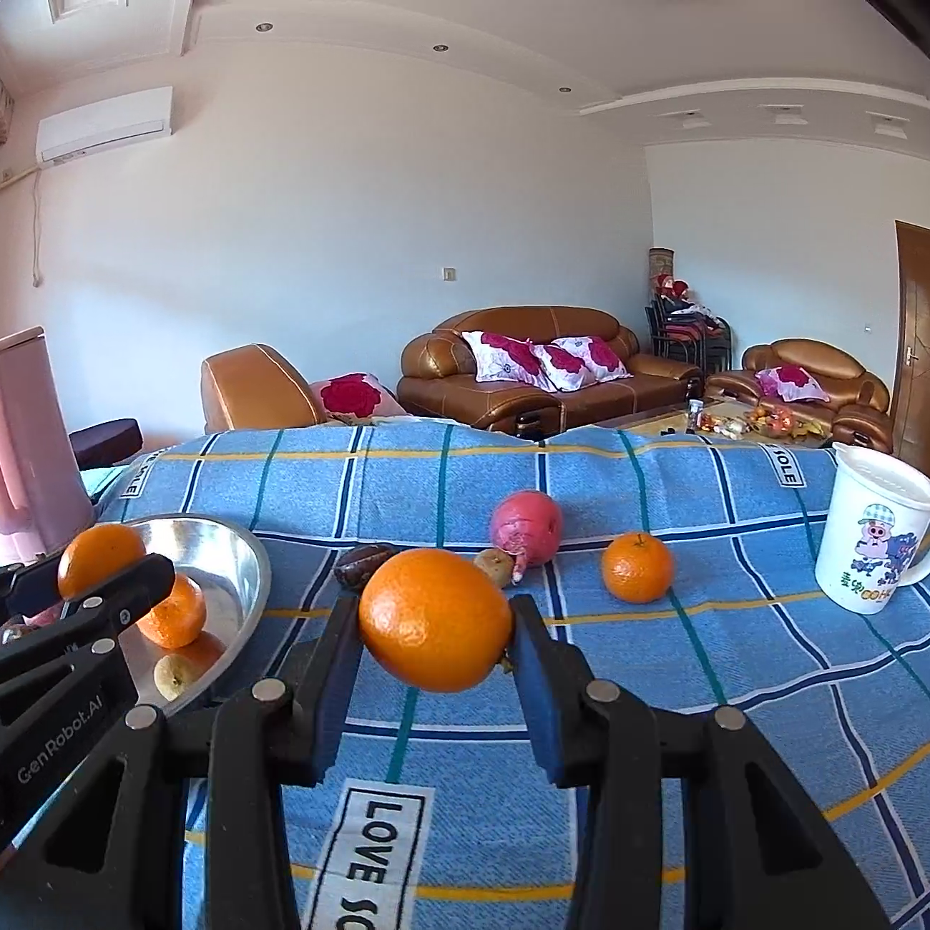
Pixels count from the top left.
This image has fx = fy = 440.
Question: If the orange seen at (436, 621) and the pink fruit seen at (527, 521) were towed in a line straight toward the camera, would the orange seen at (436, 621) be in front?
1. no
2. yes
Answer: 2.

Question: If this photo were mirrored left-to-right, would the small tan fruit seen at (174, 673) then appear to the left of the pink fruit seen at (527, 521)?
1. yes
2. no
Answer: 2.

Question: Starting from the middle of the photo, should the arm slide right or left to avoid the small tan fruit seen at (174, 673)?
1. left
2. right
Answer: 2.

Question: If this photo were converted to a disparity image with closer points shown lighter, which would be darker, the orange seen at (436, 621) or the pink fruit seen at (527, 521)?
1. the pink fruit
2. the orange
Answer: 1.

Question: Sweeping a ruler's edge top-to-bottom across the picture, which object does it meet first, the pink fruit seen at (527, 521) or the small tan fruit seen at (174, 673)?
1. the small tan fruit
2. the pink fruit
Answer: 2.

